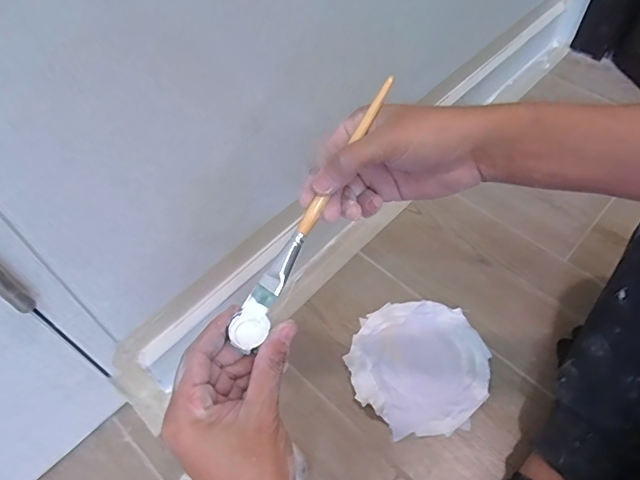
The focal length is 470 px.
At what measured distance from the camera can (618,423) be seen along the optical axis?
0.46 metres

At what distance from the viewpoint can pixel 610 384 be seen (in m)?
0.48

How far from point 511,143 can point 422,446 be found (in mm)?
401

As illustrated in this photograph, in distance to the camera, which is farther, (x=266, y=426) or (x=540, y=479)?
(x=540, y=479)

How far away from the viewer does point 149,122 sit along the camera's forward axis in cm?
38.8

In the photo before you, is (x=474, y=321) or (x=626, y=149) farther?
(x=474, y=321)

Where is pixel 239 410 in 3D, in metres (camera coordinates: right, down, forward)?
(-0.051, 0.108, 0.300)

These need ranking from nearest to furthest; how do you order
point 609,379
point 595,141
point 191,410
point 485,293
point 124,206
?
point 191,410 < point 595,141 < point 124,206 < point 609,379 < point 485,293

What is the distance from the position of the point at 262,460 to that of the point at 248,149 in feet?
1.04

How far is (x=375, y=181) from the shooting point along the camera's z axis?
38.0 centimetres

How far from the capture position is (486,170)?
0.34m

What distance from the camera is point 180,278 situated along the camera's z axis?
536 millimetres

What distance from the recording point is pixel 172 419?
0.29m

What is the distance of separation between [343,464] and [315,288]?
9.32 inches

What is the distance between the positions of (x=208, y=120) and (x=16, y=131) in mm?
160

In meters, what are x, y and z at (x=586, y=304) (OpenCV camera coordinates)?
(0.370, 0.090, 0.659)

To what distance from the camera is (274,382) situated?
0.31m

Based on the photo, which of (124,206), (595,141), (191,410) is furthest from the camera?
(124,206)

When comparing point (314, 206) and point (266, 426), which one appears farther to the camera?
point (314, 206)

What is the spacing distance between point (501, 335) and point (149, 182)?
493 mm

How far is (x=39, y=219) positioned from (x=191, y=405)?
195 millimetres

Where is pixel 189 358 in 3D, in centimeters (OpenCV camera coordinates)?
(-8.4, 7.6, 30.4)

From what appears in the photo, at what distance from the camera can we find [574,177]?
0.34 meters
